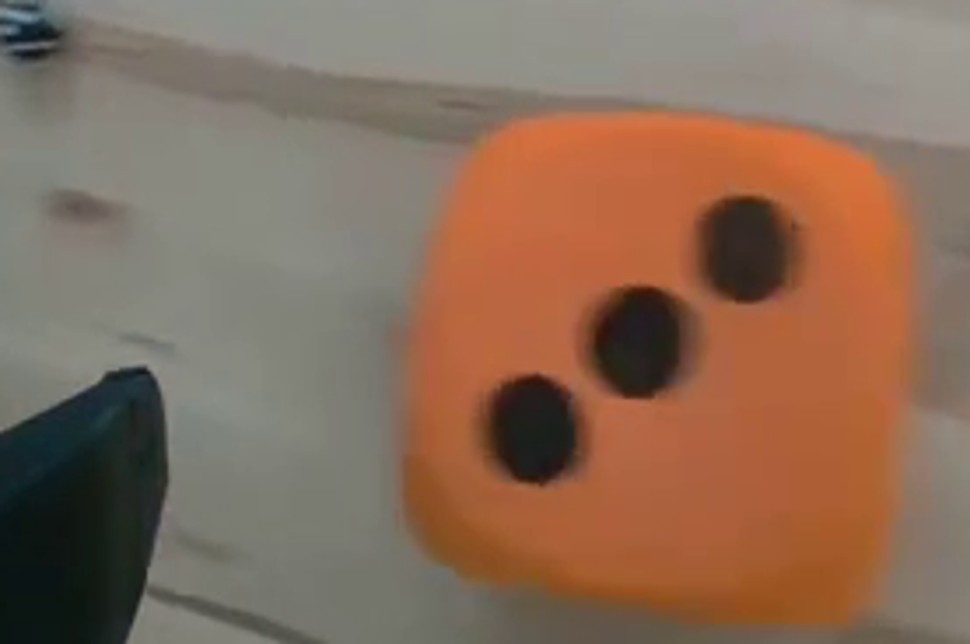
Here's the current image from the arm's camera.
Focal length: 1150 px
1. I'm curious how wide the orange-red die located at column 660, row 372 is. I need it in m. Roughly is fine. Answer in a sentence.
It's about 0.08 metres across.
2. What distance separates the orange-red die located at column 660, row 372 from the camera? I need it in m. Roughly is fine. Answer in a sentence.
Its depth is about 0.18 metres.
